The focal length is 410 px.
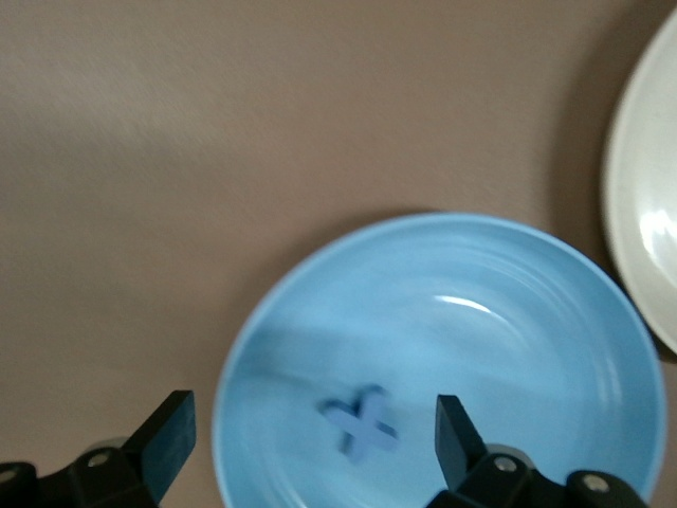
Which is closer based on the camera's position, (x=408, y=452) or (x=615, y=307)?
(x=615, y=307)

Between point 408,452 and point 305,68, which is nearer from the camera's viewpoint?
point 305,68

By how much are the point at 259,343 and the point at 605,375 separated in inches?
6.28

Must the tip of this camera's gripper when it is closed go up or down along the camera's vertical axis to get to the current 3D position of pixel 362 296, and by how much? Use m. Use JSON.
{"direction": "up", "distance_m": 0.045}

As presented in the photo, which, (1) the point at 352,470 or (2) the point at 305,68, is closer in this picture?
(2) the point at 305,68

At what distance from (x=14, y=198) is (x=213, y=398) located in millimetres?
128

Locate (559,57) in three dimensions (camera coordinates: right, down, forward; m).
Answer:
(0.098, -0.091, 0.184)

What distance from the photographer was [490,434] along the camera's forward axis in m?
0.201

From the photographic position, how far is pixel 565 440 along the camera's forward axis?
7.87 inches

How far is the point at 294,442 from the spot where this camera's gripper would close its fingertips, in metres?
0.044

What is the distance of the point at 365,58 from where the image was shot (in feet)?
0.592

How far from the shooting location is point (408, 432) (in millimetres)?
199

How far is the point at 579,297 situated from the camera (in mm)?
180

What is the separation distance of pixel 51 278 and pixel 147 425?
108 mm

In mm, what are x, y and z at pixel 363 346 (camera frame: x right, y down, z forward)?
(10, 41, 193)

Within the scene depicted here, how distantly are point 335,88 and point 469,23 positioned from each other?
2.59 inches

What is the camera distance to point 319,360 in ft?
0.629

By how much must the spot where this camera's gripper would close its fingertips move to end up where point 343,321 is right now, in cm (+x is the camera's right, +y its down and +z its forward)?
(1.1, -3.3, 2.5)

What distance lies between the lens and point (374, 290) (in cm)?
18.7

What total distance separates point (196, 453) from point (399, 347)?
114 millimetres

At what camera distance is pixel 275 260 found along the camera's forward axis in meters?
0.191

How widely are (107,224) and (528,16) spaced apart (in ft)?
0.694

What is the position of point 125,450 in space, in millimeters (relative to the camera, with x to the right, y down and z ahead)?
(-60, 53, 113)

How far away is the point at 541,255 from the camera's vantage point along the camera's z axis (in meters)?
0.173

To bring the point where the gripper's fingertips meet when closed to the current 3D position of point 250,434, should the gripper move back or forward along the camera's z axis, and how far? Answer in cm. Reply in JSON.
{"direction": "forward", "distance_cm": 2.4}
